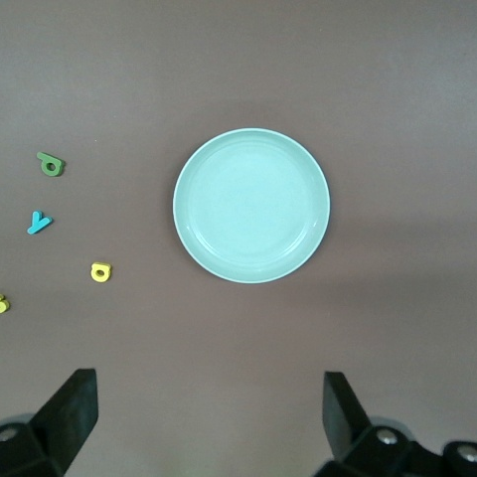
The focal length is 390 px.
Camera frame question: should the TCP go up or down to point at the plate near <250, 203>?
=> up
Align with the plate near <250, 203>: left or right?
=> right
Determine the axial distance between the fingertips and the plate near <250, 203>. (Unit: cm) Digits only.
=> 35.3
